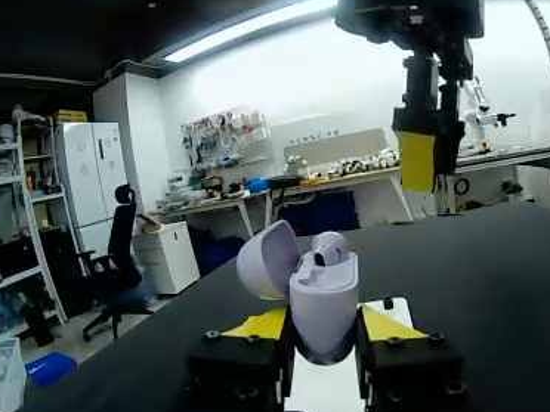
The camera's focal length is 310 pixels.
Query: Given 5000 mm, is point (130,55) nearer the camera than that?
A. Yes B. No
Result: A.
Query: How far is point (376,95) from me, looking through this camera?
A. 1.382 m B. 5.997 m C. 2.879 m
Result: C.
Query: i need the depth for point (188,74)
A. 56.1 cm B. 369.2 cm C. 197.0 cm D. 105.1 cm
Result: B.
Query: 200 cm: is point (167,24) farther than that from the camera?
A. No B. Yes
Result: B.
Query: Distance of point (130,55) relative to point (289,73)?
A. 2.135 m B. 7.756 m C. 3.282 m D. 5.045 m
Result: A.
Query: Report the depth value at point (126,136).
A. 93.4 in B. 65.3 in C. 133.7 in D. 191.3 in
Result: C.
